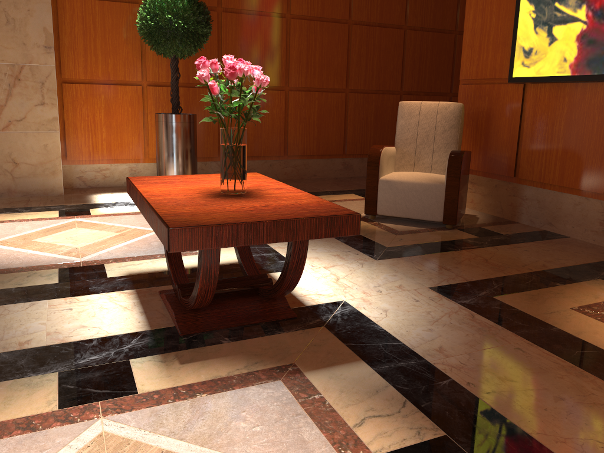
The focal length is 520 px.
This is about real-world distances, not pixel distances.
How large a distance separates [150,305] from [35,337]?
1.64 feet

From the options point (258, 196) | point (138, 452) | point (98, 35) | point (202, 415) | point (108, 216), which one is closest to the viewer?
point (138, 452)

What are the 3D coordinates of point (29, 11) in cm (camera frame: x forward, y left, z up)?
(459, 239, 170)

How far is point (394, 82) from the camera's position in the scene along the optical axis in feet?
21.8

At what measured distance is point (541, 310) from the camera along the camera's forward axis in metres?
2.48

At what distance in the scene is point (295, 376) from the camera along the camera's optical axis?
6.03 ft

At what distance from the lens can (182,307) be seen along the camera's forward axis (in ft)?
7.50

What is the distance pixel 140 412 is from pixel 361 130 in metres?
5.37

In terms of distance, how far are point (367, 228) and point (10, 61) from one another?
3445 mm

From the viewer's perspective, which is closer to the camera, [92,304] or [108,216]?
[92,304]

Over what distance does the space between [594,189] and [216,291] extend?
2.80 metres

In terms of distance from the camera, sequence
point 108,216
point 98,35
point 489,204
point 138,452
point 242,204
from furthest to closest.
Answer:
point 98,35 → point 489,204 → point 108,216 → point 242,204 → point 138,452

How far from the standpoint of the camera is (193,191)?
2341 millimetres

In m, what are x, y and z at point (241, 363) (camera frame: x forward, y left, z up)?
(1.92, 0.22, -0.58)

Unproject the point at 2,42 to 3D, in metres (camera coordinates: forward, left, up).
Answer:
(4.55, 2.61, 1.42)

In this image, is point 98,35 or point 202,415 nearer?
point 202,415

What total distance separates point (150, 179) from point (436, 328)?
1567 millimetres

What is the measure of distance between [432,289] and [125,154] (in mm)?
3844

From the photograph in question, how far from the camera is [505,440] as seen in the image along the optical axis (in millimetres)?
1514

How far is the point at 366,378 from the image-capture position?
1.83m

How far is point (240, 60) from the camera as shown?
227 cm

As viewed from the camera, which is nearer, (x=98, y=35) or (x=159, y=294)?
(x=159, y=294)

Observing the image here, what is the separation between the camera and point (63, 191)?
5136mm
